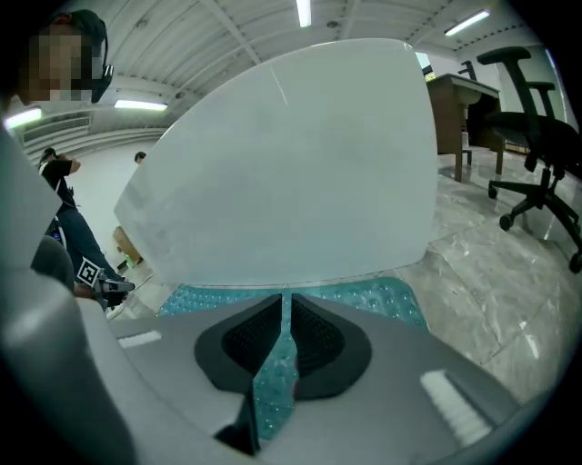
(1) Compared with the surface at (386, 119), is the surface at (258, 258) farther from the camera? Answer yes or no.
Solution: yes
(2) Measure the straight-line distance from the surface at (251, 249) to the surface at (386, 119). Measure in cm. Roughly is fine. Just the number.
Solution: 45
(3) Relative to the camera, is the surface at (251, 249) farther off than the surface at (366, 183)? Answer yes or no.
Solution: yes
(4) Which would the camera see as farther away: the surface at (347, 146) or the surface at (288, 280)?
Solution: surface at (288, 280)
